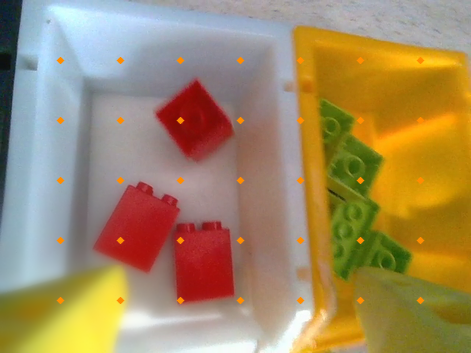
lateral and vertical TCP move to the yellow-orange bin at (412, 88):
11.9 cm right, then 3.7 cm up
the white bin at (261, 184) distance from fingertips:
7.5 cm
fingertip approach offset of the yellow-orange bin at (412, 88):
13.8 cm
